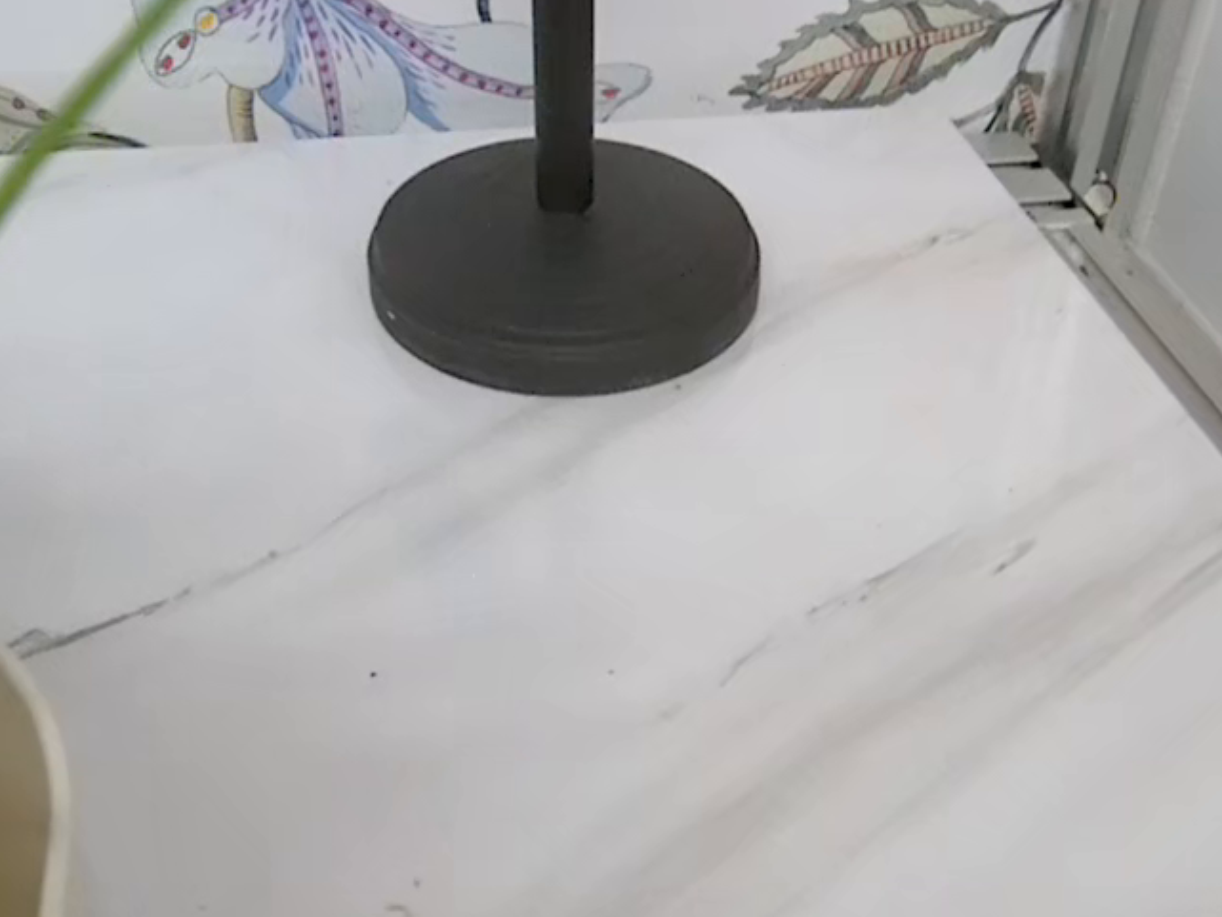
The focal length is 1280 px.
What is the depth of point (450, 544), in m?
0.292
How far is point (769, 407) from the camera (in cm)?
33.7
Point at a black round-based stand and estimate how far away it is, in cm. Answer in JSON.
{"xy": [536, 302], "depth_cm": 33.5}
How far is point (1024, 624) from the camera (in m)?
0.284
